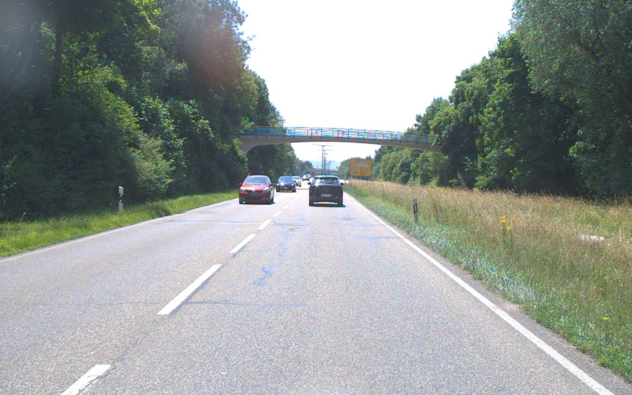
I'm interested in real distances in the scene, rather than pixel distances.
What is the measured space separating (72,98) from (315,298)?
2736 centimetres

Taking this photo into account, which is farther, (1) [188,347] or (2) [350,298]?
(2) [350,298]

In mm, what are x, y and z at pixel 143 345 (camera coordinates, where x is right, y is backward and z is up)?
(-1541, -6048, -1258)

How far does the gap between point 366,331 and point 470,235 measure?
9230 mm

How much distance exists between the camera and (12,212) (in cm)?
2066

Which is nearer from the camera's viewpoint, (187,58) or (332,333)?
(332,333)

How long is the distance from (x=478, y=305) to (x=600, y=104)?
83.7ft

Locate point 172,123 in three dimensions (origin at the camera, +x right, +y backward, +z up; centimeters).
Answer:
(-1029, -4826, 508)

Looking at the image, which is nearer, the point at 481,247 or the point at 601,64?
the point at 481,247

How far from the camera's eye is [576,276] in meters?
10.3

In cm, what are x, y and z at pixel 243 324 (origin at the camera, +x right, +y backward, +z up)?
(-73, -688, -124)

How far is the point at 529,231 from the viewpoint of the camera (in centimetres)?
1446

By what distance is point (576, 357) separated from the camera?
5.75 m

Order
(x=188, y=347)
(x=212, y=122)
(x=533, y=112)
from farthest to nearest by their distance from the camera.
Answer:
(x=212, y=122)
(x=533, y=112)
(x=188, y=347)

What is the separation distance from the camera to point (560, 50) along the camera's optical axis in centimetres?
3141

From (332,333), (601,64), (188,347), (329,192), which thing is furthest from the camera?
(329,192)

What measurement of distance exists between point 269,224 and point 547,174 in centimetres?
3355

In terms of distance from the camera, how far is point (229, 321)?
717 centimetres

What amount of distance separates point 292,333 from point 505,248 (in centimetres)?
858

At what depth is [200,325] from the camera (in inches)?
268

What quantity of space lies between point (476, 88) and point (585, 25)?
35431 millimetres

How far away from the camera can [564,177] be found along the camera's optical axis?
2240 inches

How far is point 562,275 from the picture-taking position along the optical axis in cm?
1010
